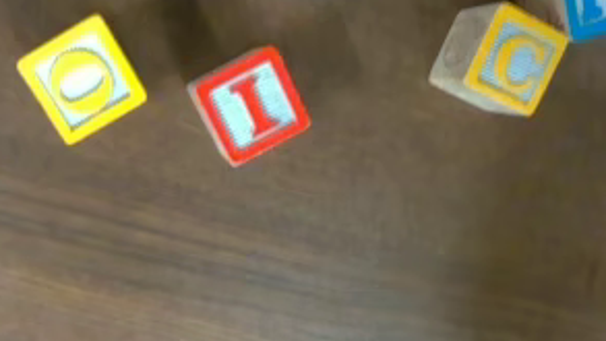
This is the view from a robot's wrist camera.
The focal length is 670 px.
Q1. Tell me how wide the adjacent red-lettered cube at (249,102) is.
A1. 3.1 cm

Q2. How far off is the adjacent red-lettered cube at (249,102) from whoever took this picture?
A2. 22.0 cm

